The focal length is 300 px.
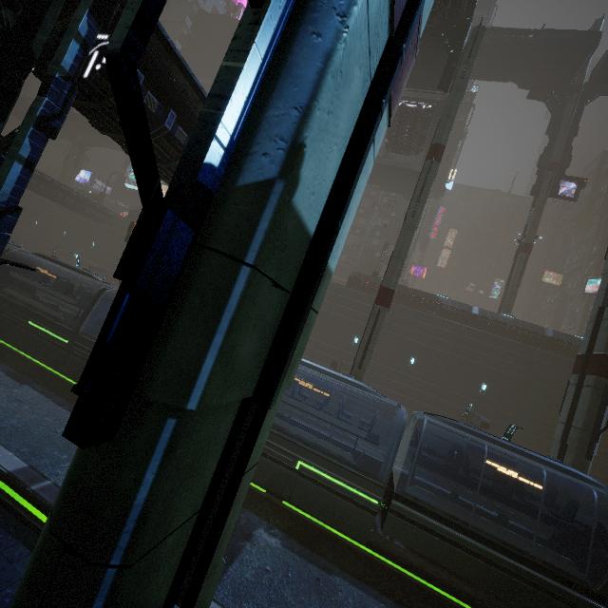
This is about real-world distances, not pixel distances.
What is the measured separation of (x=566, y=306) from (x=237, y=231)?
7596 centimetres

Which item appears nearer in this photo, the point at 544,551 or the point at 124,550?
the point at 124,550

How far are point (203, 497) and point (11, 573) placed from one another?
7.07 meters

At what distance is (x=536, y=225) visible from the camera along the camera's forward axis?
30234 mm

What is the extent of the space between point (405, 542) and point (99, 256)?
45.1 m

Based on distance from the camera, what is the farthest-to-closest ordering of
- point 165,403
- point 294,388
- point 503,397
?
1. point 503,397
2. point 294,388
3. point 165,403

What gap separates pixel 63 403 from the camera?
14.9 m

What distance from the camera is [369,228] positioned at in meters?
40.9

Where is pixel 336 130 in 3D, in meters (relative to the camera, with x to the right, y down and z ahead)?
(0.25, -1.32, 2.31)

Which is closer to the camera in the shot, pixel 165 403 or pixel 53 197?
pixel 165 403

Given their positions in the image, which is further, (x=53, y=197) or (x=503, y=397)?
(x=53, y=197)

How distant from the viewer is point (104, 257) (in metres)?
40.0

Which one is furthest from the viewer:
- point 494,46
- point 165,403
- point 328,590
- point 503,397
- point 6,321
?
point 494,46

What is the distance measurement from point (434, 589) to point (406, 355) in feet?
61.6

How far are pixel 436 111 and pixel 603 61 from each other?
1873cm

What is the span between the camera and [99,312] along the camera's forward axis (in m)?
16.4

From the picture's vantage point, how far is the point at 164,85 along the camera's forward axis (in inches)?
341

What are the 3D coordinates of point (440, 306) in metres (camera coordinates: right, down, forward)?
(12.91, 0.22, 28.78)

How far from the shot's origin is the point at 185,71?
8.73 metres

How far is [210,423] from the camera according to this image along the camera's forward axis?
2045 mm

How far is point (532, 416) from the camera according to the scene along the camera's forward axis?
25250 mm

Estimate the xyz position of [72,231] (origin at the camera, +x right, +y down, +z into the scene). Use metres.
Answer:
(-31.94, -10.03, 41.97)

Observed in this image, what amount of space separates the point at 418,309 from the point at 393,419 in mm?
10612
